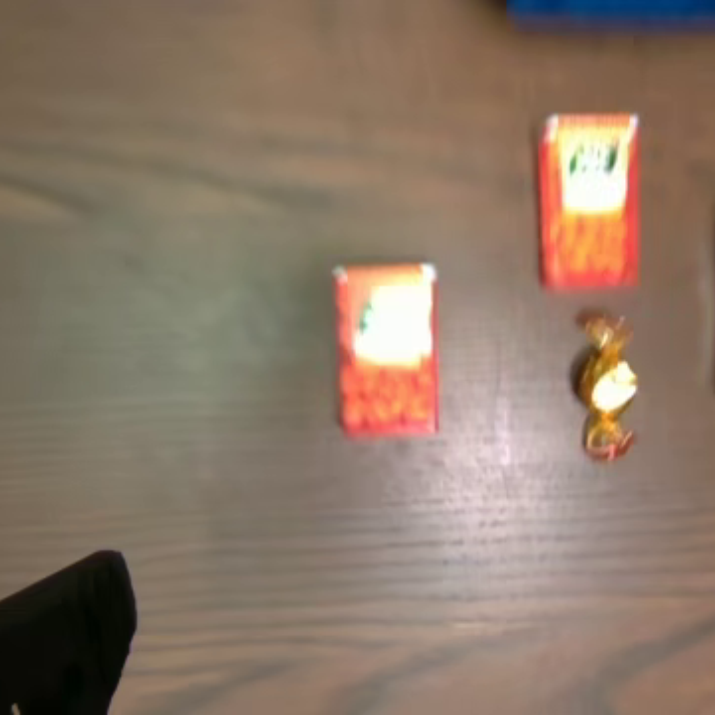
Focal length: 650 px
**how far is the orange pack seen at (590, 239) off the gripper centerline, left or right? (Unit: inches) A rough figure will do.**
The left/right gap between the gripper fingers and the orange pack seen at (590, 239) measures 2 inches right.

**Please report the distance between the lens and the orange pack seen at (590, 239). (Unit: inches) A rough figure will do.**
The orange pack seen at (590, 239) sits 10 inches from the camera.

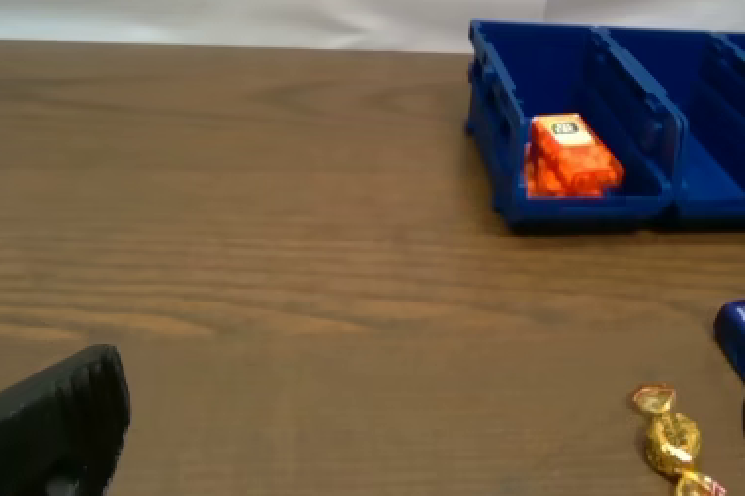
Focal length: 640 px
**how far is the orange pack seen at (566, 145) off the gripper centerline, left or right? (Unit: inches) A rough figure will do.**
The left/right gap between the gripper fingers and the orange pack seen at (566, 145) measures 3 inches right.

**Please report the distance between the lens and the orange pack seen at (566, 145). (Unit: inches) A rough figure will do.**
The orange pack seen at (566, 145) sits 16 inches from the camera.

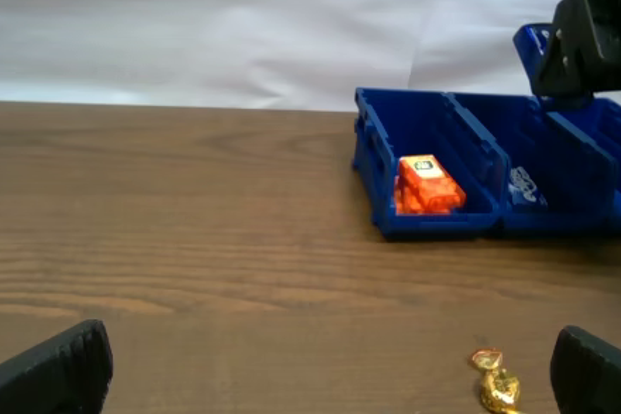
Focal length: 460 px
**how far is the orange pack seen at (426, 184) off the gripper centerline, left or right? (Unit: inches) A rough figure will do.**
The left/right gap between the gripper fingers and the orange pack seen at (426, 184) measures 3 inches right.

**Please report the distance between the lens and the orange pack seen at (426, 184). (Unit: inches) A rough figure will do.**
The orange pack seen at (426, 184) sits 16 inches from the camera.

